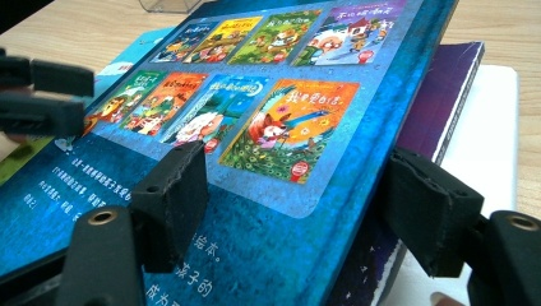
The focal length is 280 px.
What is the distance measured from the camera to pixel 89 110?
20.3cm

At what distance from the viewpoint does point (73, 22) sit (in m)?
0.403

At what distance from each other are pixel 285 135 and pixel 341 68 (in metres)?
0.042

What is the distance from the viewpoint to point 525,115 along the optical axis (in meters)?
0.180

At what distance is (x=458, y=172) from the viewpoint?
0.406ft

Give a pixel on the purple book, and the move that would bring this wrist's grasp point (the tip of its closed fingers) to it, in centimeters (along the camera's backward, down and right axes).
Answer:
(440, 109), offset (-0.8, -2.6, 6.6)

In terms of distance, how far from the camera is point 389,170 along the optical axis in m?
0.083

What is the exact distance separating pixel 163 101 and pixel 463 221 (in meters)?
0.162

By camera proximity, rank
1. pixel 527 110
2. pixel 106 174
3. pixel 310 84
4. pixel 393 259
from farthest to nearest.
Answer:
pixel 527 110 → pixel 106 174 → pixel 310 84 → pixel 393 259

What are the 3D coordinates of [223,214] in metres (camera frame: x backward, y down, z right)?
(-0.089, 0.020, -0.015)

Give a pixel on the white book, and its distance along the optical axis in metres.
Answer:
(490, 134), 0.132 metres

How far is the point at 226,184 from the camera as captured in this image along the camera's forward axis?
0.316 feet

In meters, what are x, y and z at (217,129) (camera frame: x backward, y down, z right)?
(-0.125, -0.011, -0.024)

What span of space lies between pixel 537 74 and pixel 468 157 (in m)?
0.134

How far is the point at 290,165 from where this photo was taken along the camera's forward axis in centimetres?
9.1

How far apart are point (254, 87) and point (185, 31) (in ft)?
0.436

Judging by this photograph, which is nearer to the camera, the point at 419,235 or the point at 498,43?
the point at 419,235

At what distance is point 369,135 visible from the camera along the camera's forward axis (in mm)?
87

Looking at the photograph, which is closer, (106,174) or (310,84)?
(310,84)
